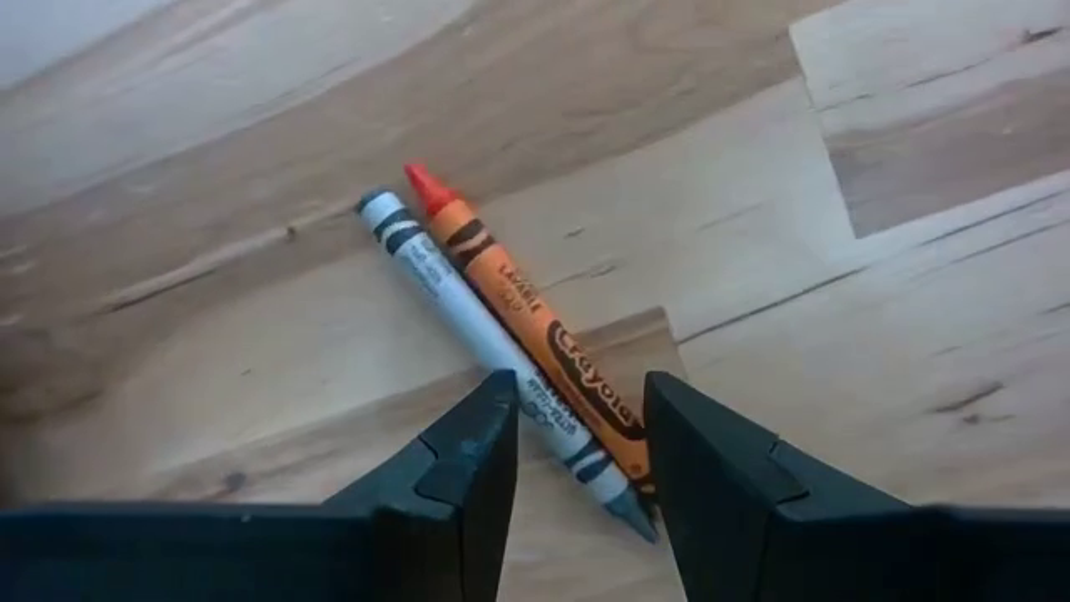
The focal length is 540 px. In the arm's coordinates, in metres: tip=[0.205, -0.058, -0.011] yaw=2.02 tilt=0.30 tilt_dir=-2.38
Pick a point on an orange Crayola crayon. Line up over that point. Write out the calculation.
Orange Crayola crayon: pixel (458, 231)
Going straight down, the gripper lands at: (588, 399)
Gap right in the picture ~ -0.026 m
Gap up in the picture ~ 0.035 m
Picture right, in the arm's axes = (cos(yaw), sin(yaw)) = (cos(2.02), sin(2.02)) = (-0.434, 0.901)
Picture up, in the arm's axes = (-sin(yaw), cos(yaw)) = (-0.901, -0.434)
Move = gap right * picture right + gap up * picture up = -0.026 * (-0.434, 0.901) + 0.035 * (-0.901, -0.434) = (-0.020, -0.039) m
Goal = tip + move = (0.205, -0.058) + (-0.020, -0.039) = (0.185, -0.097) m
Length of the move = sqrt((-0.020)**2 + (-0.039)**2) = 0.044 m
Lined up before moving (within 0.02 m)? 0.044 >= 0.02, so no
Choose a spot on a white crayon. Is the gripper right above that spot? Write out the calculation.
White crayon: pixel (398, 233)
Going straight down, the gripper lands at: (588, 399)
Gap right in the picture ~ -0.038 m
Gap up in the picture ~ 0.034 m
Picture right, in the arm's axes = (cos(yaw), sin(yaw)) = (cos(2.02), sin(2.02)) = (-0.434, 0.901)
Picture up, in the arm's axes = (-sin(yaw), cos(yaw)) = (-0.901, -0.434)
Move = gap right * picture right + gap up * picture up = -0.038 * (-0.434, 0.901) + 0.034 * (-0.901, -0.434) = (-0.014, -0.049) m
Goal = tip + move = (0.205, -0.058) + (-0.014, -0.049) = (0.191, -0.107) m
Length of the move = sqrt((-0.014)**2 + (-0.049)**2) = 0.051 m
Lined up (within 0.02 m)? 0.051 >= 0.02, so no
